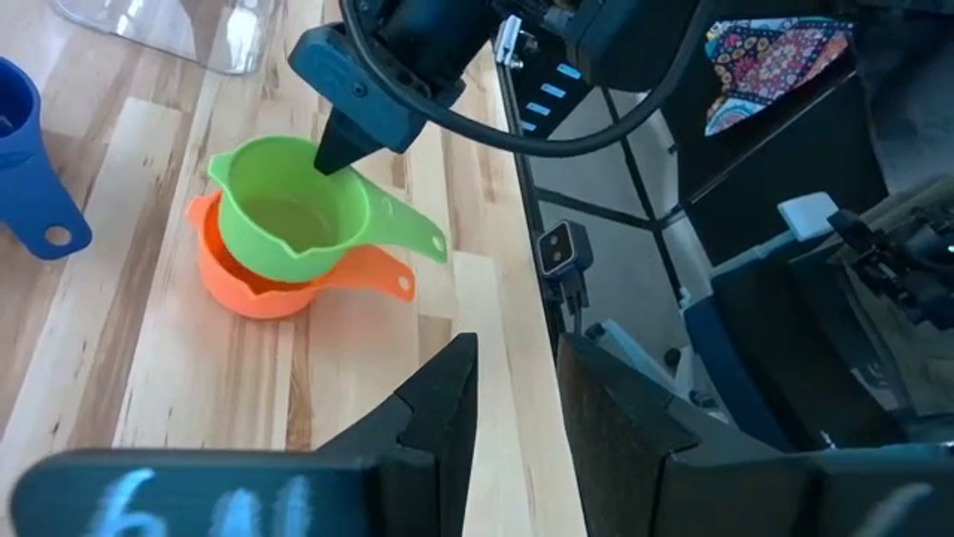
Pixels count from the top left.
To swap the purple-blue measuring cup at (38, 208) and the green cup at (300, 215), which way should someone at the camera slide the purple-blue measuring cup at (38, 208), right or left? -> Right
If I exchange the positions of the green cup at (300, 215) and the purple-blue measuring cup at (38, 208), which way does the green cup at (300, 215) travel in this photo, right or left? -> Left
